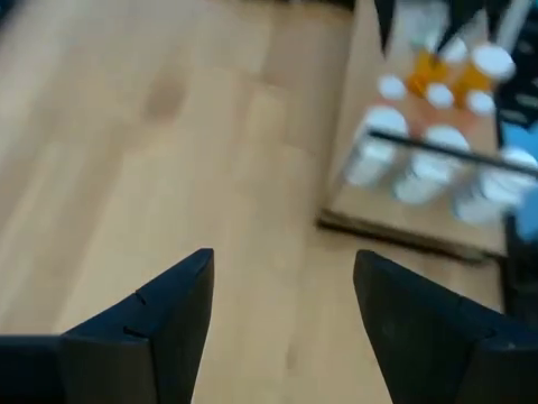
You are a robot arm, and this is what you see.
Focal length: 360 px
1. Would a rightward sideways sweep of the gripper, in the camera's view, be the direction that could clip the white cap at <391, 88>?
yes
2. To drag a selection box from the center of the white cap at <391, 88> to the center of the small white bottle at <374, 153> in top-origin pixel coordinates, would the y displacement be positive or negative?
positive
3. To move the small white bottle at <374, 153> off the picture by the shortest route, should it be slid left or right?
right
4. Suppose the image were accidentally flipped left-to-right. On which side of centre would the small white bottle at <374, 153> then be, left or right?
left
